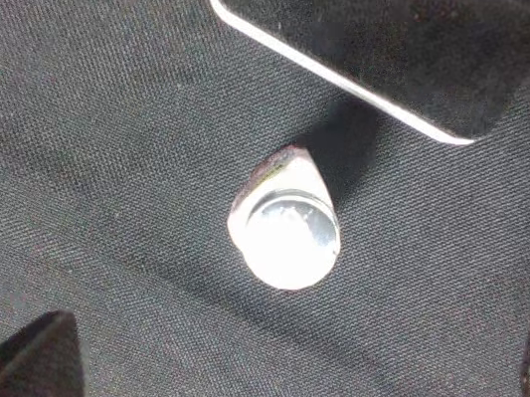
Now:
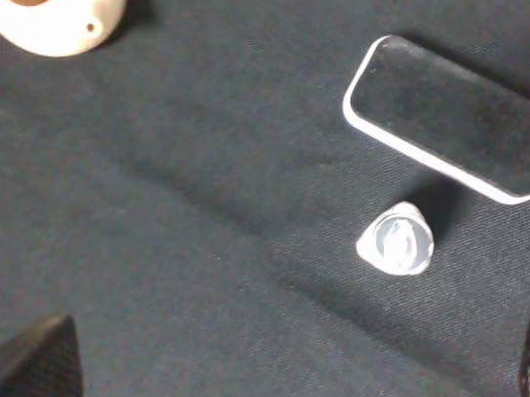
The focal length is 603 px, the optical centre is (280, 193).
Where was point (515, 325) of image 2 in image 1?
[446, 302]
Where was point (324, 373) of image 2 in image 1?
[193, 375]
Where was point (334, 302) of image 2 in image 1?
[204, 283]
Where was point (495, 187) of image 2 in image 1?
[432, 125]
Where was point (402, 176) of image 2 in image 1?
[298, 102]
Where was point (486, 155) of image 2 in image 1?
[423, 76]
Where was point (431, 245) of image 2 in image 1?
[337, 240]
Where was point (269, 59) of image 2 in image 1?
out of view
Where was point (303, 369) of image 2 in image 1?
[164, 372]
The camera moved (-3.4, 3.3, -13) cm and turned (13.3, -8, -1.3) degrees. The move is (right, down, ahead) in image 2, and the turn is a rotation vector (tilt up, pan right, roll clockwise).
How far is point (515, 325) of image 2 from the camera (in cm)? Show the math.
Match in image 1: (446, 302)
Lens distortion: small
With the camera's turn undone = (446, 302) rotated by (-13.3, 8, 1.3) degrees = (554, 472)
Parallax in y = 472 - 325 = 147 px
Pixels from centre = 472 - 193 = 279 px
Depth = (focal length · move down - pixels from centre · move ahead) / parallax = (603 · 3.3 - 279 · (-13)) / 147 = (1989.9 - (-3627)) / 147 = 5616.9 / 147 = 38.2 cm
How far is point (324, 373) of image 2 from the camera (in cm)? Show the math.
Match in image 1: (193, 375)
Lens distortion: small
With the camera's turn undone = (193, 375) rotated by (-13.3, 8, 1.3) degrees = (267, 538)
Parallax in y = 538 - 373 = 165 px
Pixels from centre = 538 - 193 = 345 px
Depth = (focal length · move down - pixels from centre · move ahead) / parallax = (603 · 3.3 - 345 · (-13)) / 165 = (1989.9 - (-4485)) / 165 = 6474.9 / 165 = 39.2 cm
